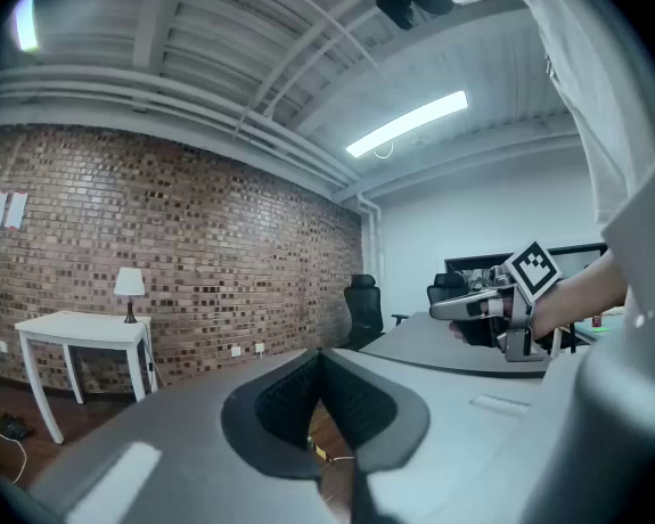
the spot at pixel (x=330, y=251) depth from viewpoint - 2.5 m
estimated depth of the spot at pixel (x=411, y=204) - 2.5 m
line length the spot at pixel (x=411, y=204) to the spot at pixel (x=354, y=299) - 1.8 m
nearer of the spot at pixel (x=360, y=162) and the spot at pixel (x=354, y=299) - the spot at pixel (x=354, y=299)
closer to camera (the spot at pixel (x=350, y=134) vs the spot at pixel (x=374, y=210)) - the spot at pixel (x=350, y=134)
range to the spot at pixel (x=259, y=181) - 1.8 m
